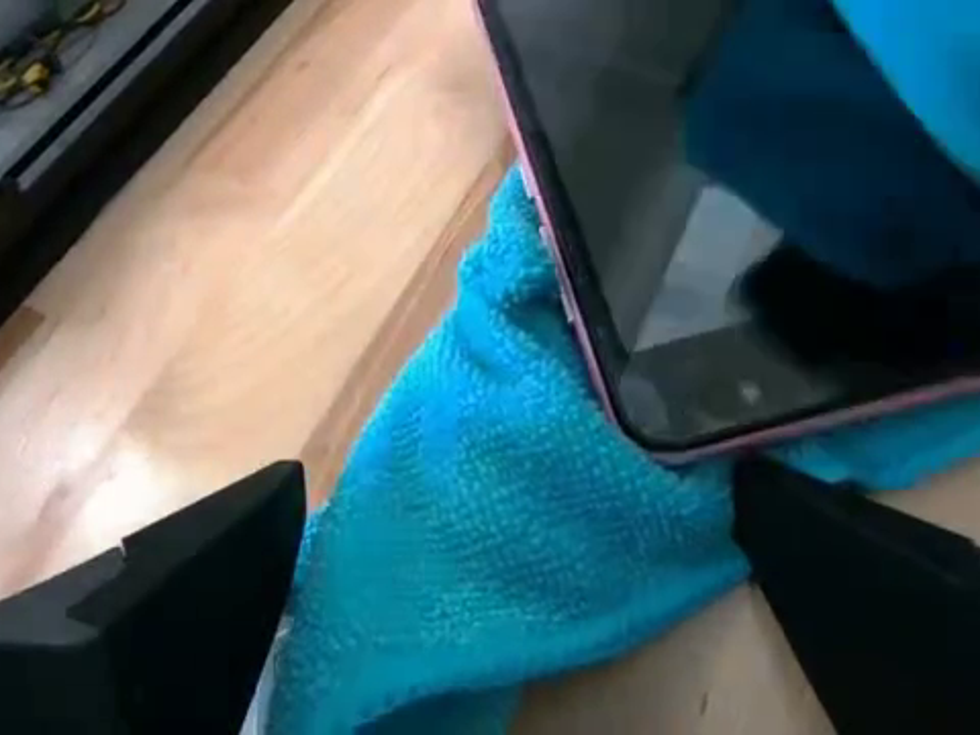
(1) If the phone seen at (813, 288) were removed, would the number of items to the left of the gripper, from the camera's view, go down? Return JSON.
Solution: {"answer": "no"}
(2) To centre the phone seen at (813, 288) in a zoomed-in view, which direction should the view window pan, right or left? Return JSON.
Solution: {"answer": "right"}
